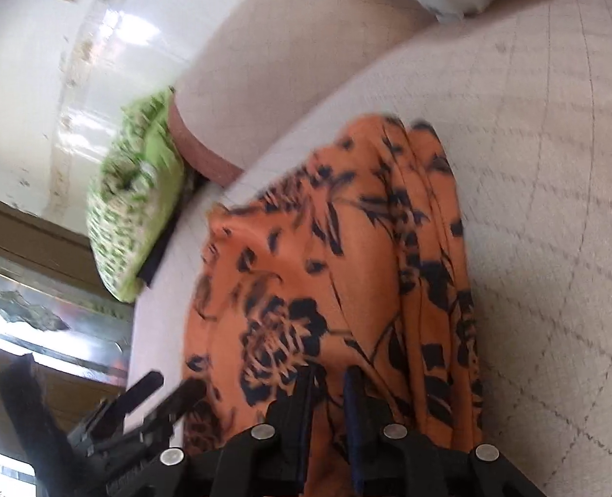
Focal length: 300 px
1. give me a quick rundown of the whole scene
A folded orange cloth with a dark floral print lies on a pale quilted surface, with black gripper fingers in front of it. Behind it are a green patterned fabric item and a pale, rounded cushion-like shape. The view is tilted and a bit blurry.
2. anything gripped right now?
No, the fingers look open
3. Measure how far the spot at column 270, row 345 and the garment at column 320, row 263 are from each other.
0.053 m.
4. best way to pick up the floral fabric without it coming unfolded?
Pinch all the folded layers together, lift slowly
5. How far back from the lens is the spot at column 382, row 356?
0.101 m.
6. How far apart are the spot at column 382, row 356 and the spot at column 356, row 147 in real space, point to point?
0.112 m.
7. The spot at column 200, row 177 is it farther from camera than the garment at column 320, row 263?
Yes.
